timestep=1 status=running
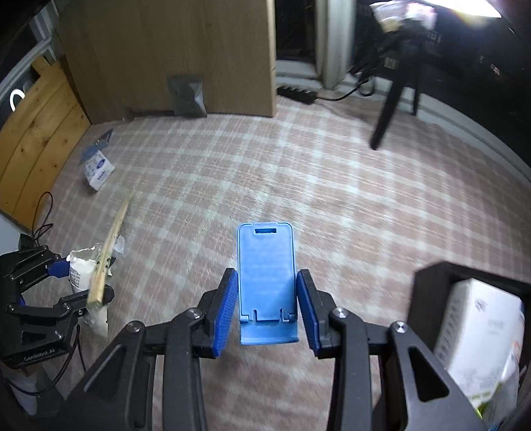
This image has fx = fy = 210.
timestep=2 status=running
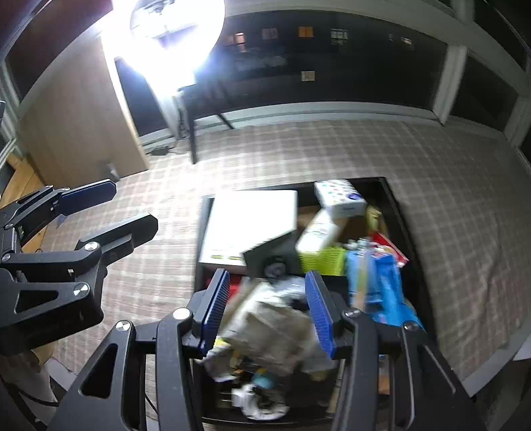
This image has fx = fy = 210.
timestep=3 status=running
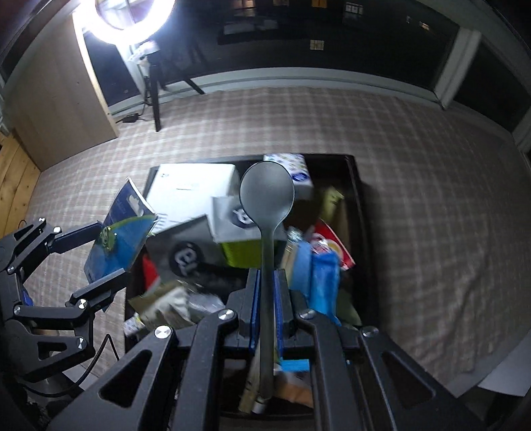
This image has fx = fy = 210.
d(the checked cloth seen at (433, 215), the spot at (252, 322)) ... 14.3 in
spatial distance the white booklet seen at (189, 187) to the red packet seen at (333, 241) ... 7.4 in
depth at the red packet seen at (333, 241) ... 8.6 in
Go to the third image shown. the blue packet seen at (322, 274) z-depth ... 7.8 in
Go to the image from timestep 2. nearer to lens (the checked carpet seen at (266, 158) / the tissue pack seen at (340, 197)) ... the tissue pack
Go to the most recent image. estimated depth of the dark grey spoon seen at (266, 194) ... 5.0 in
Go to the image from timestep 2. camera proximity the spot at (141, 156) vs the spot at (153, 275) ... the spot at (153, 275)
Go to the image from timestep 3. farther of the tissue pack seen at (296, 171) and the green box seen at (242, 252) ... the tissue pack
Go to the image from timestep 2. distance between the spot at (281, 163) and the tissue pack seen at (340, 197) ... 7.5 in
